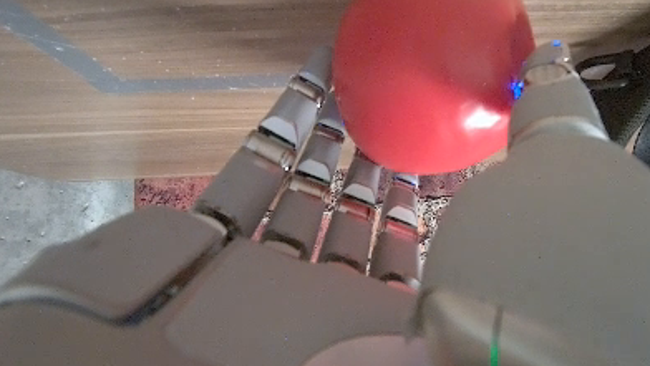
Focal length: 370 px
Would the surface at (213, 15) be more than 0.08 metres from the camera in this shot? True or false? true
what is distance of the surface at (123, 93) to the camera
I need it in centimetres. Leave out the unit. 25.6
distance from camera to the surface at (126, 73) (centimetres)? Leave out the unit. 23.2
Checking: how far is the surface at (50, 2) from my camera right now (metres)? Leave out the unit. 0.172
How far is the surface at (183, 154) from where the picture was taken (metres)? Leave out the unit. 0.400
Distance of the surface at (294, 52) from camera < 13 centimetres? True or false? false
